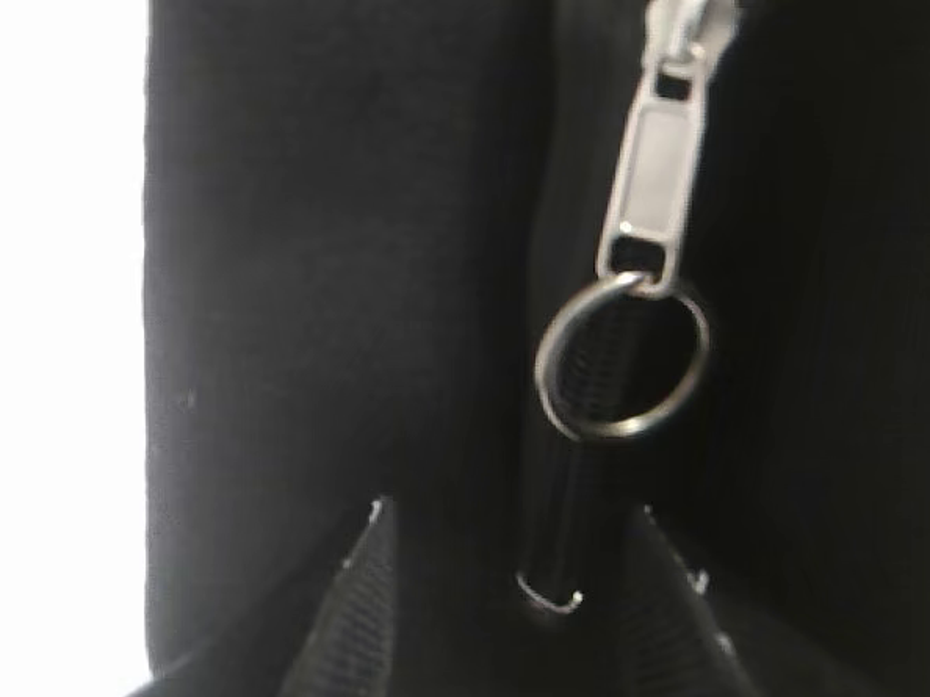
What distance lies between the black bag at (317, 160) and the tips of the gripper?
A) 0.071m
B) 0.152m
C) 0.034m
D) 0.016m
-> A)
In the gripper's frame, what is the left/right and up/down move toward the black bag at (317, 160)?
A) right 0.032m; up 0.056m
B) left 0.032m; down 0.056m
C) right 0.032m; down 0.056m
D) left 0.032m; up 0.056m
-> D)
